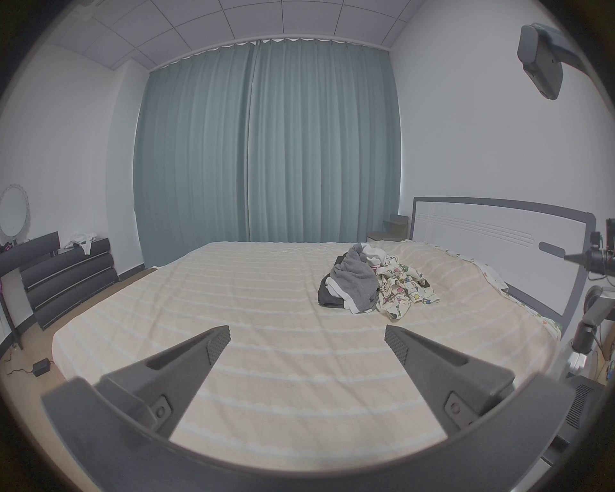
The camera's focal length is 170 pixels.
Range to the point at (x=370, y=142)? (in inches)
62
Find the depth of the point at (x=446, y=297). (in inches)
21
Based on this photo, what's the distance between the point at (x=352, y=346) and the point at (x=372, y=264)? (in inches)
15
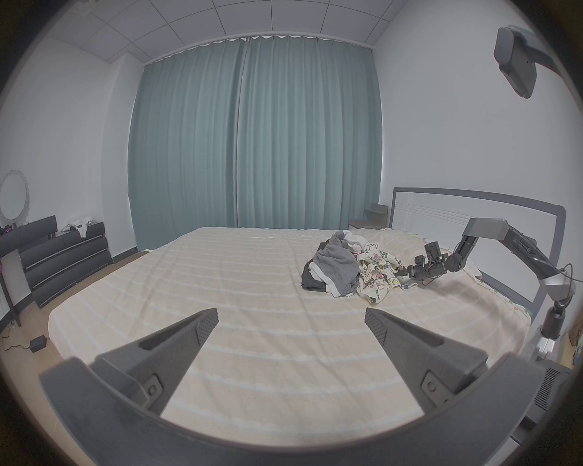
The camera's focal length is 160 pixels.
Range to the point at (x=300, y=108)? (in inches)
56
Find the depth of the point at (x=269, y=224). (in inches)
69
Based on this photo, what's the distance between the point at (x=300, y=108) and the point at (x=184, y=204)? (in inches)
68
